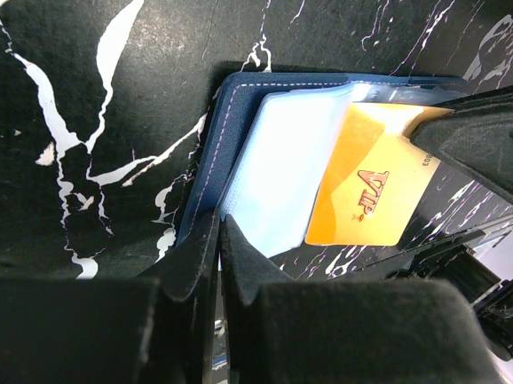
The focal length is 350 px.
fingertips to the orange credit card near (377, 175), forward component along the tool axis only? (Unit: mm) 25
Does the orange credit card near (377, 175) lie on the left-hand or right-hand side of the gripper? right
